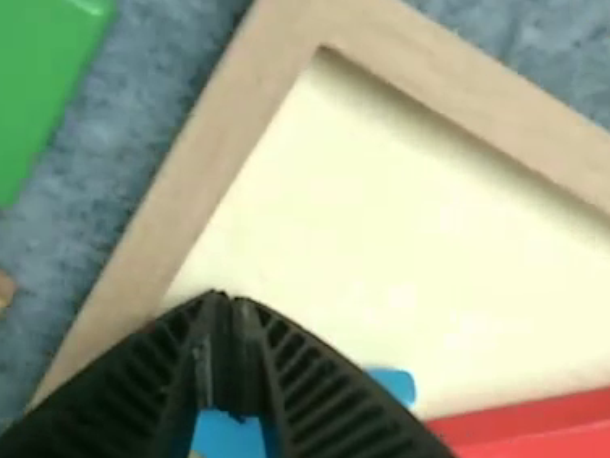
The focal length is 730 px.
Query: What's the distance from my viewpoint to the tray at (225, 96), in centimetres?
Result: 10 cm
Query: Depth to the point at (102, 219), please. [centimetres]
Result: 12 cm
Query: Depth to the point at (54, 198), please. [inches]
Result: 4 in
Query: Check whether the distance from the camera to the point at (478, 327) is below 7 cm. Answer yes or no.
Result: no
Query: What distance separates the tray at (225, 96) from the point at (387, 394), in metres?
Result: 0.05 m
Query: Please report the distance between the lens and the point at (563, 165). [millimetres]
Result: 106 mm
